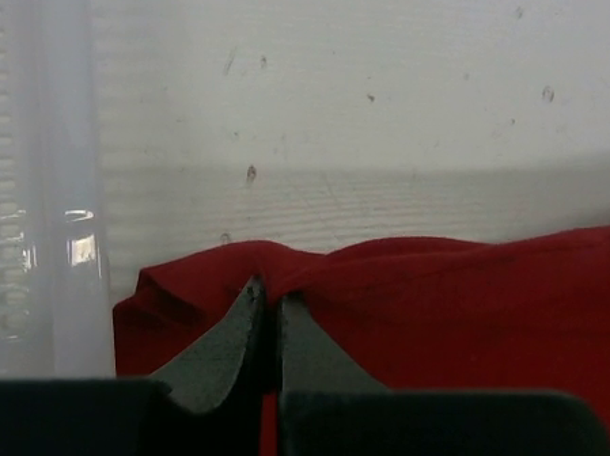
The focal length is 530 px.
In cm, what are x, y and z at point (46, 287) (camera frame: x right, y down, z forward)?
(-10.9, 2.5, 22.1)

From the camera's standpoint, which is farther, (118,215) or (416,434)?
(118,215)

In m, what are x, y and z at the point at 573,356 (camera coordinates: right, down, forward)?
(0.128, 0.061, 0.252)

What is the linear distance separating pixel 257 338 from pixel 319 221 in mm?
147

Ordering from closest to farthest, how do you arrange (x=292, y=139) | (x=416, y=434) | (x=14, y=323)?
(x=416, y=434) < (x=14, y=323) < (x=292, y=139)

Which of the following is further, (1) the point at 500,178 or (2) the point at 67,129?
(1) the point at 500,178

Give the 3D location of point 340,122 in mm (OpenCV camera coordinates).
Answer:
(17, -51, 255)

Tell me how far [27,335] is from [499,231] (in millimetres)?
222

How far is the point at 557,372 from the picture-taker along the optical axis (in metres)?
0.250

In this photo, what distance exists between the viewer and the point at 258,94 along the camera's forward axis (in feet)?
0.814

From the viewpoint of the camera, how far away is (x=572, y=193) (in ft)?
0.905

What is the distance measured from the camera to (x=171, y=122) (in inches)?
9.42

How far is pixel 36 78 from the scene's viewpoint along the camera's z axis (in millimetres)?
228

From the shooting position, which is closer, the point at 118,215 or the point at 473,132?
the point at 118,215

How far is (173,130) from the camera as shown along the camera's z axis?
0.239 meters

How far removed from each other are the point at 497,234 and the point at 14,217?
0.224 m

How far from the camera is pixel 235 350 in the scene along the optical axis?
0.091 metres

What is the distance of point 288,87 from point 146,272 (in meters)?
0.108

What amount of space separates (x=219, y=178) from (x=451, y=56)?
5.29 inches

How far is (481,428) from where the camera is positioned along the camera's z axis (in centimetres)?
3.5

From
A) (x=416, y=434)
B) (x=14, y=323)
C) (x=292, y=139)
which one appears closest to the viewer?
(x=416, y=434)

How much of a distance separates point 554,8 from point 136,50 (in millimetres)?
220

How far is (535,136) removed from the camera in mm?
275
